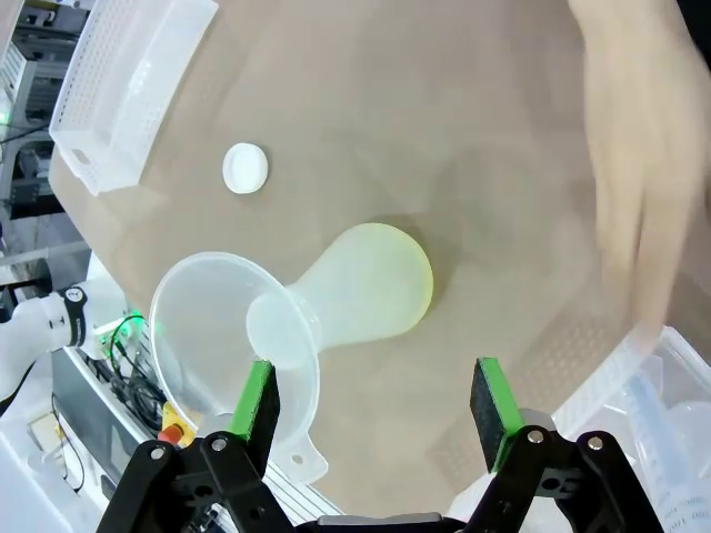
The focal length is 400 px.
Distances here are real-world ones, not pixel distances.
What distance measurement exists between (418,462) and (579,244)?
0.269 metres

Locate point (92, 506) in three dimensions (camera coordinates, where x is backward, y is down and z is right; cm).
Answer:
(-85.5, 69.3, -78.0)

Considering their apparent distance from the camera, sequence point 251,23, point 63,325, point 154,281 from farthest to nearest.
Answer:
point 63,325
point 154,281
point 251,23

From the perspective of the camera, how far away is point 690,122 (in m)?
0.234

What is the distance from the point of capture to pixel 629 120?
0.259m

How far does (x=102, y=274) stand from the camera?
2.488 ft

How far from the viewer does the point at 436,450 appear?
14.89 inches

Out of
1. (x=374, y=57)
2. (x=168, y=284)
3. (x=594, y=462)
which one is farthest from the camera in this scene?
(x=374, y=57)

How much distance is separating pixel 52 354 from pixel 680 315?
1.321 meters

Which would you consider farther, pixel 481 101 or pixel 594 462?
pixel 481 101

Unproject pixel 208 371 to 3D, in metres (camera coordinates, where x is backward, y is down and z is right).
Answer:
(-0.208, 0.055, -0.082)

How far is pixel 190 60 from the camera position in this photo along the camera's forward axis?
0.425 metres

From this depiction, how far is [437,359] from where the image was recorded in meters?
0.363

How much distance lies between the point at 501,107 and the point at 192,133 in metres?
0.349

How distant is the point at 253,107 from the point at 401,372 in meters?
0.316

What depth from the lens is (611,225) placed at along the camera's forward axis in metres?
0.282

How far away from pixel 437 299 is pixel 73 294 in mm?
698

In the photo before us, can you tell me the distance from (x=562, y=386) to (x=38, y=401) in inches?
117.05

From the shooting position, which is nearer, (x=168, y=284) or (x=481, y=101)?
(x=168, y=284)

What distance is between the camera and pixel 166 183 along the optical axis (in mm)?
470

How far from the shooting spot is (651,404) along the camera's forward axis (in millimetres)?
222

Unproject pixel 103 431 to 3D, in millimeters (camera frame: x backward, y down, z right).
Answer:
(-841, 413, -657)

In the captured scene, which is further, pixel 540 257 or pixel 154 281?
pixel 154 281
